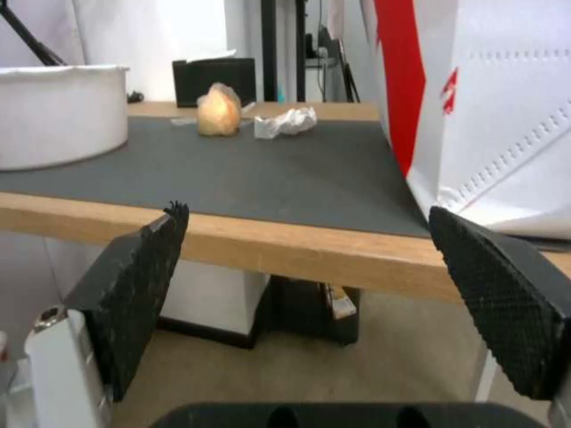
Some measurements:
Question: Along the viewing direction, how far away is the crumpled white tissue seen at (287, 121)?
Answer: ~47.7 cm

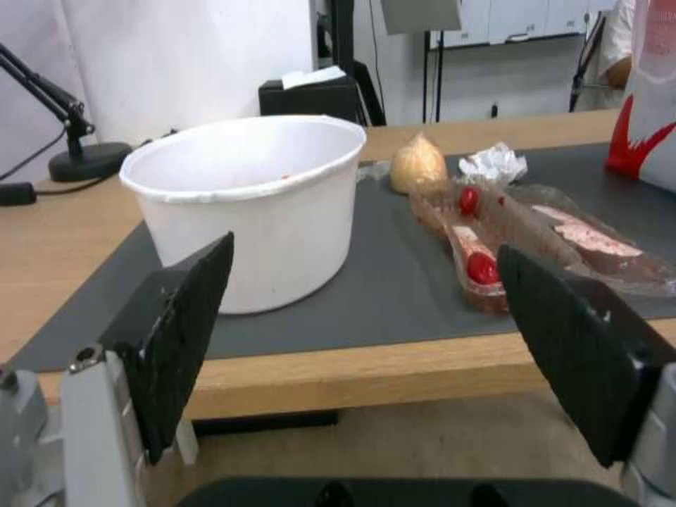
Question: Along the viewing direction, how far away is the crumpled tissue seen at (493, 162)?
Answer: ~52.5 cm

